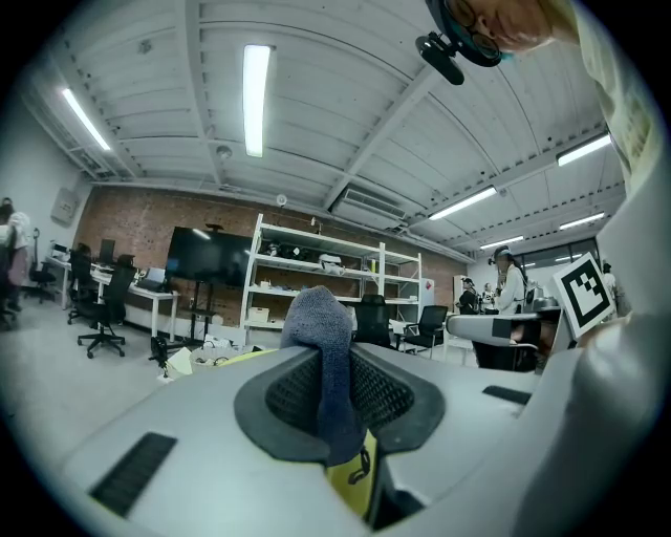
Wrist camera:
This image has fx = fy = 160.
Determine whether the surface at 417,233 is positioned at a distance of less than 2 m from the camera.
1: No
2: Yes
1
Taking 0.92 m as the threshold, is the surface at 202,170 beyond it from the camera?
1: Yes
2: No
1
Estimate depth: the surface at 197,179.
1: 3.66 m
2: 6.04 m
3: 2.22 m
3
